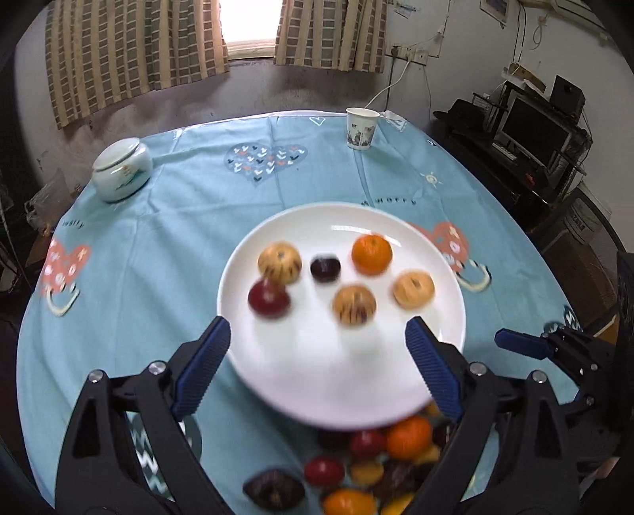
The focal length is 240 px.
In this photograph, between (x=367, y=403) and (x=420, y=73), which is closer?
(x=367, y=403)

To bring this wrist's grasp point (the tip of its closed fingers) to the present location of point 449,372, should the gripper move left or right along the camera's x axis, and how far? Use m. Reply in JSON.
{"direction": "right", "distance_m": 0.047}

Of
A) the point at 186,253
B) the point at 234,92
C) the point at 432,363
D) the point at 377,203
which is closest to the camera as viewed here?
the point at 432,363

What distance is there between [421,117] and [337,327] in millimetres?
1347

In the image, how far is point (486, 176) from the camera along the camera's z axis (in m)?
0.869

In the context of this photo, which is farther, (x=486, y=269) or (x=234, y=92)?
(x=234, y=92)

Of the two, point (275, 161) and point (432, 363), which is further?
point (275, 161)

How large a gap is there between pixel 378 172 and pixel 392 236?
0.183 metres

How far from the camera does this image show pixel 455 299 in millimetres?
236

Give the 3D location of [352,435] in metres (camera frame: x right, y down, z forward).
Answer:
(0.030, 0.151, 0.155)

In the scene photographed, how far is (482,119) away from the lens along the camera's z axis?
0.897 m

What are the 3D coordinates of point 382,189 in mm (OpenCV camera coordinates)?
(113, -107, 399)

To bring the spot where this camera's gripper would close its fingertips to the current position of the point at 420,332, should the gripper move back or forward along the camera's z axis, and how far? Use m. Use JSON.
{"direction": "back", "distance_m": 0.035}

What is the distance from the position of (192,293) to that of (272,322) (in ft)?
0.328

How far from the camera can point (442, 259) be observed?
0.265 m

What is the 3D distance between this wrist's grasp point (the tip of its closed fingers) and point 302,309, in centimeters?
11.8

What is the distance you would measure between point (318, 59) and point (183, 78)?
0.527m

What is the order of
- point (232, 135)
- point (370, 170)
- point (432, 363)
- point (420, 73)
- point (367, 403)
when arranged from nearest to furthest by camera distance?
1. point (432, 363)
2. point (367, 403)
3. point (370, 170)
4. point (232, 135)
5. point (420, 73)

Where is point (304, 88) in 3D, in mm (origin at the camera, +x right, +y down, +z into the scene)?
(-56, -734, 924)

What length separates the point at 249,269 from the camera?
252mm

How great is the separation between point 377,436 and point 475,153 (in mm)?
1240

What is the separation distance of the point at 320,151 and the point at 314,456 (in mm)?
492

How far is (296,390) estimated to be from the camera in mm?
188

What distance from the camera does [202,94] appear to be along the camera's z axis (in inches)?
31.84

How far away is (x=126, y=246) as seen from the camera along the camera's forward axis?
0.278 meters

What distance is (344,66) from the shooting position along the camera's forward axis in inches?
28.71

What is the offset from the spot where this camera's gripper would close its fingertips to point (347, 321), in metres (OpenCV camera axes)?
(0.029, 0.030, 0.087)
